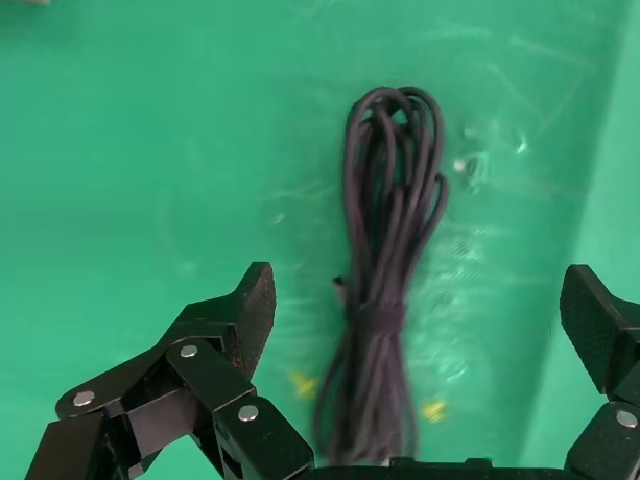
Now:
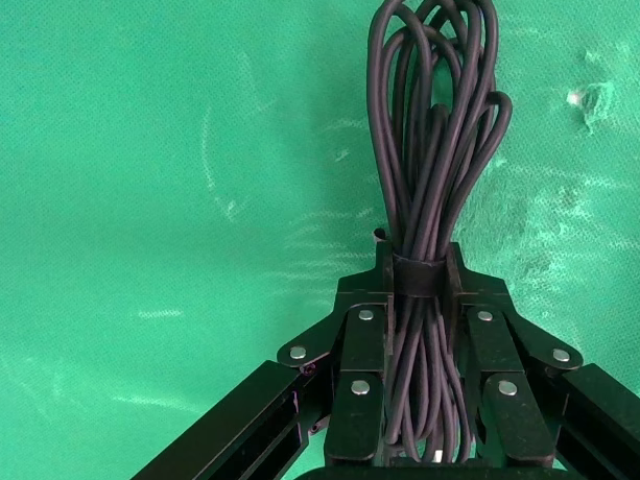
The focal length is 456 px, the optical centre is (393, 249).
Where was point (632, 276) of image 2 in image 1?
[521, 304]
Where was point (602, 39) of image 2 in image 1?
[477, 118]
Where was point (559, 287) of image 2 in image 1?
[462, 318]
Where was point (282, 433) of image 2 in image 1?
on the gripper
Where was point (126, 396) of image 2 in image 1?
hidden
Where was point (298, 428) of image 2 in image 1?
on the gripper
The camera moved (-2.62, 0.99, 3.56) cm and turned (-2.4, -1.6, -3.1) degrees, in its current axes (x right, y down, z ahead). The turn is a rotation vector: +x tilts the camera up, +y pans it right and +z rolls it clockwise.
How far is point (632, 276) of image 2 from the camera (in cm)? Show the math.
Same point in image 1: (521, 304)
Lens distortion: small
Without the rotation = (521, 304) rotated by (2.4, 1.6, 3.1) degrees = (532, 292)
Parallax in x = 532 - 632 = -100 px
Pixels from centre = 532 - 393 = 139 px
Depth = (focal length * move right - pixels from centre * move ahead) / parallax = (456 * (-2.62) - 139 * 3.56) / (-100) = (-1194.72 - 494.84) / (-100) = -1689.56 / (-100) = 16.9 cm
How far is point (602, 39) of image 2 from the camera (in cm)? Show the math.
Same point in image 1: (477, 118)
Lens distortion: small
Without the rotation = (477, 118) rotated by (2.4, 1.6, 3.1) degrees = (499, 101)
Parallax in x = 499 - 602 = -103 px
Pixels from centre = 499 - 393 = 106 px
Depth = (focal length * move right - pixels from centre * move ahead) / parallax = (456 * (-2.62) - 106 * 3.56) / (-103) = (-1194.72 - 377.36) / (-103) = -1572.08 / (-103) = 15.3 cm
